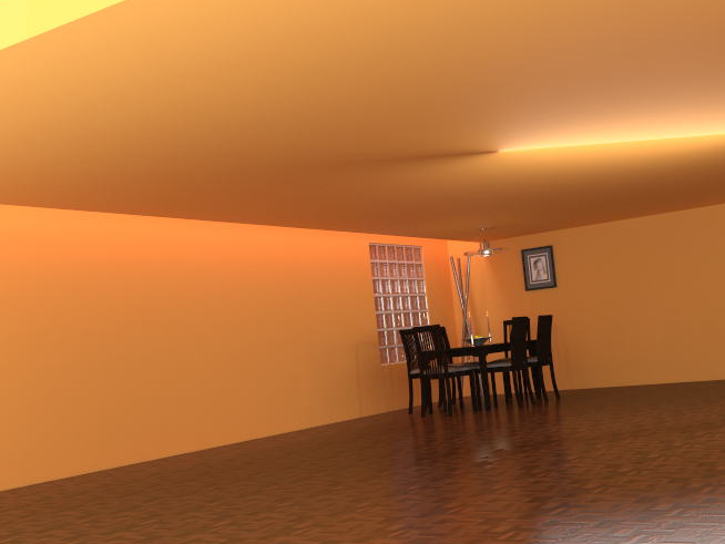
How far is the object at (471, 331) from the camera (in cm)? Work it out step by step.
Opposite edges: (468, 312), (472, 346)
True size ≈ 31.2 cm
Size in the image = √((472 - 468)² + (346 - 312)²) = 34 px
Focal length ≈ 980 px
Depth = focal length · true size / size in the image = 980 · 31.2 / 34 = 899.3 cm
